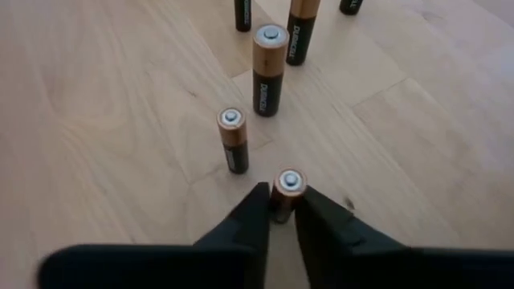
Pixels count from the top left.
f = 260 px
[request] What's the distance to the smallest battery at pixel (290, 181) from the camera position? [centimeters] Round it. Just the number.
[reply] 8
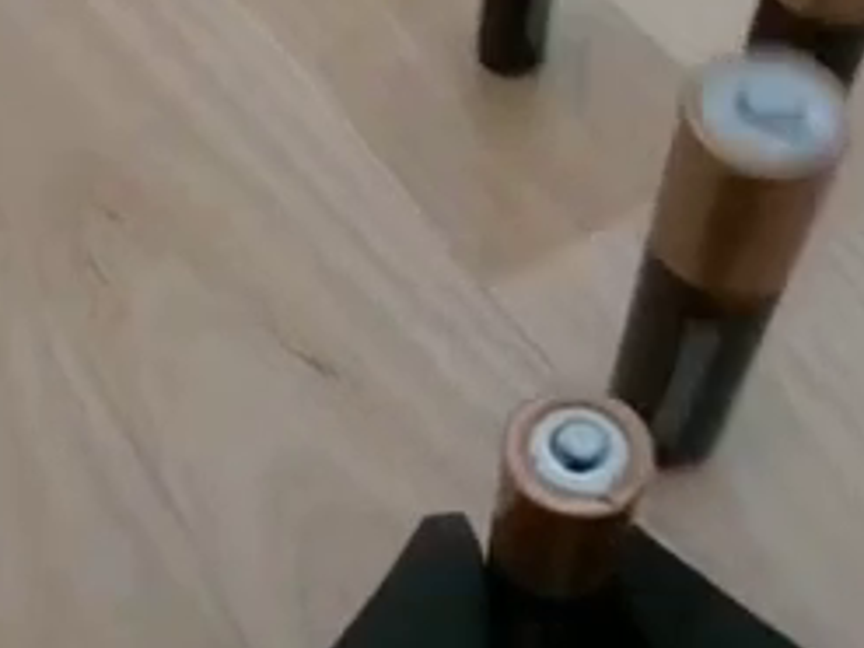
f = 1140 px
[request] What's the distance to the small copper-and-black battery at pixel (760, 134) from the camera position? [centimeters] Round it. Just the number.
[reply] 9
